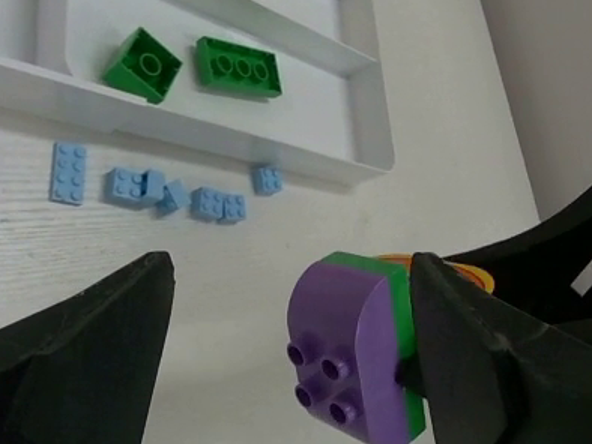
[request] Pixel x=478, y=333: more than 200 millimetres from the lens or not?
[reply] nope
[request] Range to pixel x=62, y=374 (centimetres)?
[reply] Roughly 8.7 centimetres from the viewpoint.
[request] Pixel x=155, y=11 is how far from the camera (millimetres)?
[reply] About 367 millimetres.
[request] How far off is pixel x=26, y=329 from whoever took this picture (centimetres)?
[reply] Depth: 9.6 centimetres.
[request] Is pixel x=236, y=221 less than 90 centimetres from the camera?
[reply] yep
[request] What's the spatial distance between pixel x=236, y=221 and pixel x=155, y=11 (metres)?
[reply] Somewhere around 0.141 metres.
